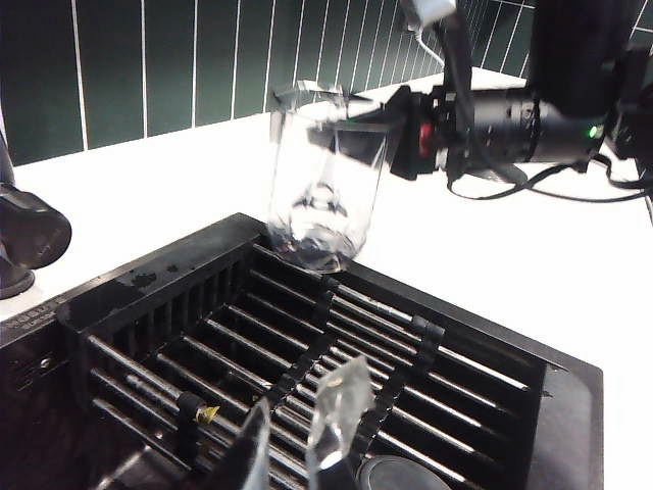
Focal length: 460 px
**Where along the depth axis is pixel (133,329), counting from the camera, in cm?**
That's 37.3 centimetres.

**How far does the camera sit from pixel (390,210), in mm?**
Roughly 624 millimetres from the viewpoint.

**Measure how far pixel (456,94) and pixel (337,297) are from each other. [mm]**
The distance is about 225 millimetres.

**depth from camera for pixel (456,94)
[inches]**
Pixel (456,94) sits about 12.0 inches away.

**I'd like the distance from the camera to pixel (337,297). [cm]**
Its depth is about 45.4 centimetres.

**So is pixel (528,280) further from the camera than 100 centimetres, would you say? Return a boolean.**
False

